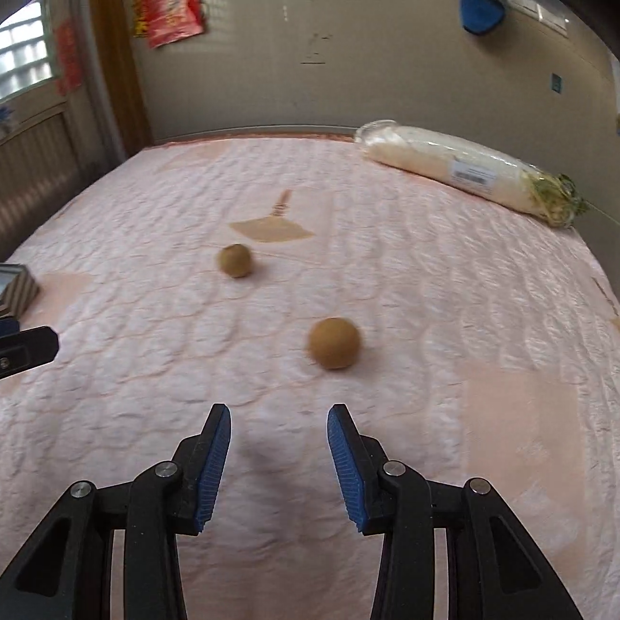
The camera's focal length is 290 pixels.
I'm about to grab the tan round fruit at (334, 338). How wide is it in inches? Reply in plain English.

The real width of the tan round fruit at (334, 338) is roughly 1.0 in.

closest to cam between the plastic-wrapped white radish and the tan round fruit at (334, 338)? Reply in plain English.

Of the two, the plastic-wrapped white radish and the tan round fruit at (334, 338), the one nearest the camera is the tan round fruit.

